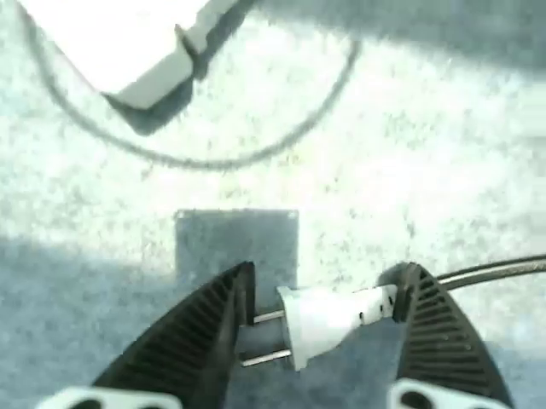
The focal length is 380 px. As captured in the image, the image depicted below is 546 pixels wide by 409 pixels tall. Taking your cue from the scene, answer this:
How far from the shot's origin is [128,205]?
0.368 feet

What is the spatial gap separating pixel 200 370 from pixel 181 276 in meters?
0.039

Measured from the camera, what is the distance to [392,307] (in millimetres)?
121

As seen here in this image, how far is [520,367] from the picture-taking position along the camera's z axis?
0.426 feet

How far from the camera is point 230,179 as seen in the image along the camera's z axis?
112mm

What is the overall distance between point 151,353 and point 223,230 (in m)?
0.040

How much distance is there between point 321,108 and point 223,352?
70mm

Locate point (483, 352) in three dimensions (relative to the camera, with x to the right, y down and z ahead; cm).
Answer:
(4.5, 3.3, 8.6)

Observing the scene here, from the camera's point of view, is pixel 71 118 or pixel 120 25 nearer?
pixel 120 25

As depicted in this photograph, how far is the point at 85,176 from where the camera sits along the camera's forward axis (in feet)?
0.361

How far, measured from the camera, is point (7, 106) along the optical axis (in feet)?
0.344

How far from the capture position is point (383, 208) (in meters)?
0.115

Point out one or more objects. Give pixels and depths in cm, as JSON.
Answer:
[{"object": "white two-prong plug", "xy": [328, 319], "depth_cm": 12.0}]

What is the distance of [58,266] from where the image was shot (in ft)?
0.379

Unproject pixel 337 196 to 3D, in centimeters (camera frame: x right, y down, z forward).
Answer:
(1.6, -0.3, 11.4)

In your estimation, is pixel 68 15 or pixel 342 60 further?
pixel 342 60
